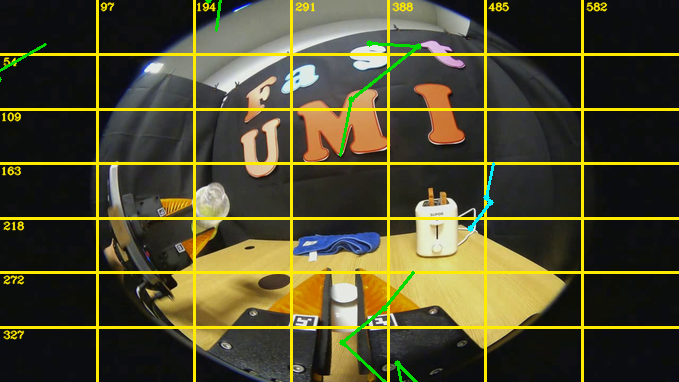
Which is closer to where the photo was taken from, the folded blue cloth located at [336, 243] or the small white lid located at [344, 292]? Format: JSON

{"answer": "small white lid"}

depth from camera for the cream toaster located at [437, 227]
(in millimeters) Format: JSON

{"answer_mm": 373}

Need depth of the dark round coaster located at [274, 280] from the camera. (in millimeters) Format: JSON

{"answer_mm": 384}

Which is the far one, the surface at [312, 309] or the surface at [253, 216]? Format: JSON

{"answer": "surface at [253, 216]"}

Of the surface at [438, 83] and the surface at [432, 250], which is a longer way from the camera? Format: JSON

{"answer": "surface at [438, 83]"}

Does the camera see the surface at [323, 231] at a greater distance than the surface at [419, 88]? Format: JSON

{"answer": true}

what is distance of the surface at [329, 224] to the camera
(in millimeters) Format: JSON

{"answer_mm": 718}

